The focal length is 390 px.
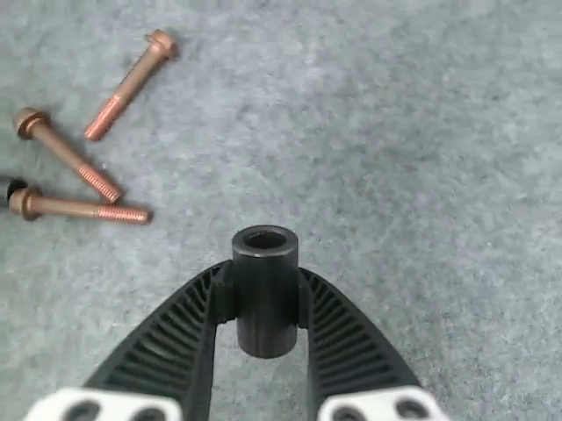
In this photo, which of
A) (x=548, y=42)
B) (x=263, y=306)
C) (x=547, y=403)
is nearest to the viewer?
(x=263, y=306)

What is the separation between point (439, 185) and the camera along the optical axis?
22.8 cm

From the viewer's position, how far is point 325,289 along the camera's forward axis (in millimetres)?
119

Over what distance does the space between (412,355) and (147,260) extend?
0.157 metres

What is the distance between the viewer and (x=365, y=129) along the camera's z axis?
0.766 feet

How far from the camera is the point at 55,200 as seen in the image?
0.224 m

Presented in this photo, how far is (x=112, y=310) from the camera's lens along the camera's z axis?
0.738 feet

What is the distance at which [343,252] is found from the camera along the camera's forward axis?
22.5 centimetres

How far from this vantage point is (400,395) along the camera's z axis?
3.02 inches

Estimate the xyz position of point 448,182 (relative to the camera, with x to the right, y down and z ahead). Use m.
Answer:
(0.091, -0.016, 0.228)

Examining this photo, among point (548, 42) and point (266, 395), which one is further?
point (548, 42)

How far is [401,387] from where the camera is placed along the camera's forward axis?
0.081 m

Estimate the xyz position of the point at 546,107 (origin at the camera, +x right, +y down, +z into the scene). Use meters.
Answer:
(0.150, -0.061, 0.232)

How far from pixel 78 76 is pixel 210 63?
0.081 m

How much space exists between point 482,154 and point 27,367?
11.25 inches

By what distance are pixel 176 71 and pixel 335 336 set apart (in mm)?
202

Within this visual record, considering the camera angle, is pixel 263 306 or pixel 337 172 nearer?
pixel 263 306

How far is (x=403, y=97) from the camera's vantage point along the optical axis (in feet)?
0.771

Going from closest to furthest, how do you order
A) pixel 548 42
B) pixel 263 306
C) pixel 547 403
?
pixel 263 306
pixel 547 403
pixel 548 42

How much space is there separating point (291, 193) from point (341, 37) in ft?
0.329

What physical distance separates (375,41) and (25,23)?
22.0 centimetres

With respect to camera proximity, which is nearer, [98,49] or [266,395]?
[266,395]

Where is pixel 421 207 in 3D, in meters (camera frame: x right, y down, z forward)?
(0.075, -0.002, 0.227)
